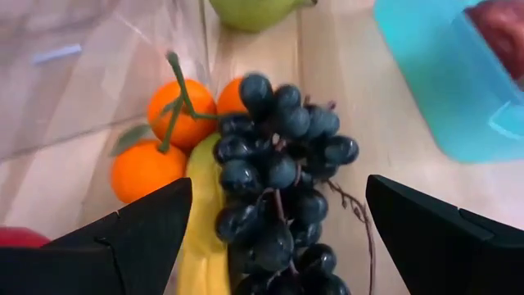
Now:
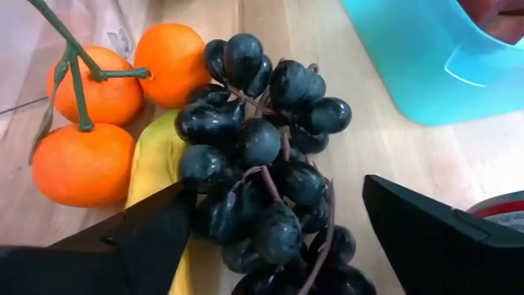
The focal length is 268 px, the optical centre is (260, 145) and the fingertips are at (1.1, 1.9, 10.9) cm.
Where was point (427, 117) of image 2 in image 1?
[464, 156]
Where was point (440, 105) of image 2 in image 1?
[477, 148]
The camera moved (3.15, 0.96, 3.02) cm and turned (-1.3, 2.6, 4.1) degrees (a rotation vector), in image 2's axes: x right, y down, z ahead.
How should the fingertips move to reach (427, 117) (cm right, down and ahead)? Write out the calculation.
Same point in image 1: (464, 156)
Lens distortion: small
Without the rotation = (464, 156) rotated by (1.3, -2.6, -4.1) degrees = (445, 136)
Parallax in y = 136 - 117 = 19 px
Pixels from centre = 136 - 145 = -9 px
Depth = (focal length * move down - pixels from centre * move ahead) / parallax = (268 * 0.96 - (-9) * 3.02) / 19 = (257.28 - (-27.18)) / 19 = 284.46 / 19 = 15.0 cm
Right of the camera = (x - centre x) * depth / focal length = (427 - 260) * 15.0 / 268 = 9.3 cm
Down from the camera = (y - centre y) * depth / focal length = (117 - 145) * 15.0 / 268 = -1.6 cm
From the fingertips = (right, down, depth) - fingertips = (9.3, -1.6, 15.0) - (1.1, 1.9, 10.9) = (8.2, -3.5, 4.1) cm
If I closed now, would that point be between the fingertips? no
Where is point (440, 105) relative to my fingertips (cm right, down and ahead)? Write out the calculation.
Same point in image 1: (477, 148)
Lens distortion: small
Without the rotation = (477, 148) rotated by (1.3, -2.6, -4.1) degrees = (457, 127)
Parallax in y = 127 - 105 = 22 px
Pixels from centre = 127 - 145 = -18 px
Depth = (focal length * move down - pixels from centre * move ahead) / parallax = (268 * 0.96 - (-18) * 3.02) / 22 = (257.28 - (-54.36)) / 22 = 311.64 / 22 = 14.2 cm
Right of the camera: about 9.7 cm
Down from the camera: about -2.2 cm
From the fingertips = (right, down, depth) - fingertips = (9.7, -2.2, 14.2) - (1.1, 1.9, 10.9) = (8.6, -4.1, 3.3) cm
If I closed now, would that point be between the fingertips? no
